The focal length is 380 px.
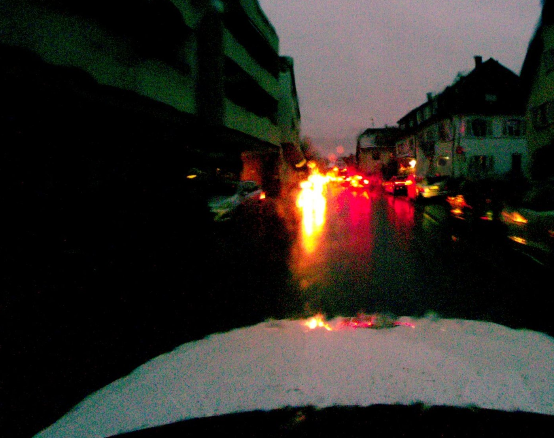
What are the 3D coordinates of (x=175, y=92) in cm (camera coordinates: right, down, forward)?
(-313, -399, 1285)

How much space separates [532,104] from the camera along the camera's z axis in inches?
751

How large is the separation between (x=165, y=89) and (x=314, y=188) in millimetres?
31429

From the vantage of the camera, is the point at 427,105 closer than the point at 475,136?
No

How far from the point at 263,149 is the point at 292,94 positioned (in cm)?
1057

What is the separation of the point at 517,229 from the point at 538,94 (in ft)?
59.1

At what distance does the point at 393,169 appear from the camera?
6690 centimetres

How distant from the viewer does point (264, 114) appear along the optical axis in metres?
25.7

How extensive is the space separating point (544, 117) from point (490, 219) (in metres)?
15.4

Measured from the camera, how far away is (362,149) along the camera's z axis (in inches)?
2644

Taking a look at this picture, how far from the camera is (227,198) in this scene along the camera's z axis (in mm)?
13290

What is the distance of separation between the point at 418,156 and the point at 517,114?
13.9 metres

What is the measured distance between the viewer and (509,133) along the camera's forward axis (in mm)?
32992

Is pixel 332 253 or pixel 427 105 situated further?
pixel 427 105

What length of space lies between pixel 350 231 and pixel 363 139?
61.6 meters

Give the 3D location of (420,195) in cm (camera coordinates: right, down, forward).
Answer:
(733, -111, 1875)

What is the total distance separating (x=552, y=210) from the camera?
4.23 metres

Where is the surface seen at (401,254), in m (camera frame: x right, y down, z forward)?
(2.37, 0.69, 7.15)

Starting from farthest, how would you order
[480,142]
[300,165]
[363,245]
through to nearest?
[300,165] > [480,142] > [363,245]

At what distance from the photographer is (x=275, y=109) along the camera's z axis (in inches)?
1003

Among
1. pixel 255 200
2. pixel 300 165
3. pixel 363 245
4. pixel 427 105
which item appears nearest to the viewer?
pixel 363 245

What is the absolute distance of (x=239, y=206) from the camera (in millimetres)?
13477

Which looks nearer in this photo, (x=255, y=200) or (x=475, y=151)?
(x=255, y=200)
